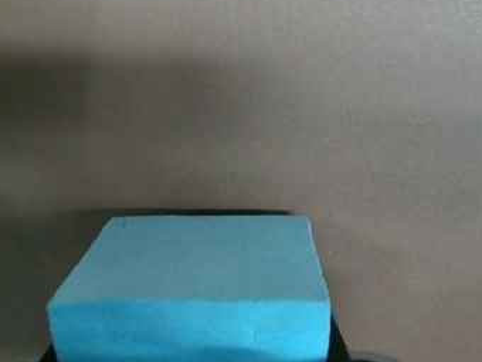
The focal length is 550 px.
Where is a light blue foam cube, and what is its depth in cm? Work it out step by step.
Position in the image: (189, 321)
Edges: (53, 335), (328, 335)
Apparent size = 328 - 53 = 275 px
Real size: about 5.7 cm
Distance = focal length * real size / apparent size = 550 * 5.7 / 275 = 11.4 cm
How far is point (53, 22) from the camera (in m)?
0.174
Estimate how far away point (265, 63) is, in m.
0.170
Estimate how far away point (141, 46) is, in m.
0.173
